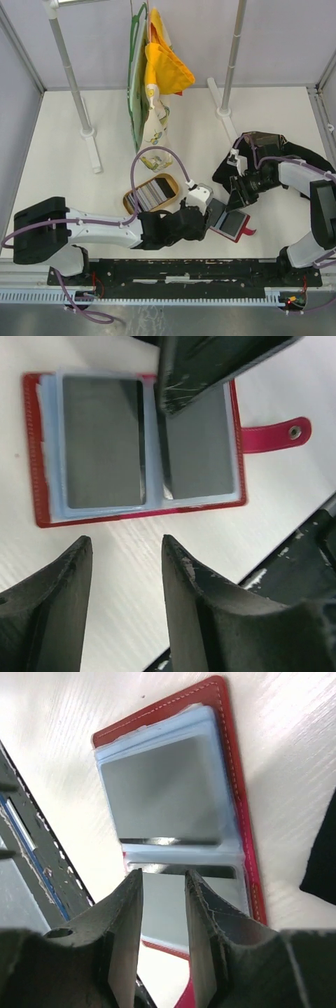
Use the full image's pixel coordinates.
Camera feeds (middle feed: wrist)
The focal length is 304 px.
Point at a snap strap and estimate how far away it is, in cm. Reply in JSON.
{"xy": [276, 434], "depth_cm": 24.4}
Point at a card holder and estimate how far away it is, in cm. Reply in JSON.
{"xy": [32, 455], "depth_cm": 20.0}
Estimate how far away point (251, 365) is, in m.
0.151
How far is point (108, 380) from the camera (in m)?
0.209
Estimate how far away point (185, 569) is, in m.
0.098
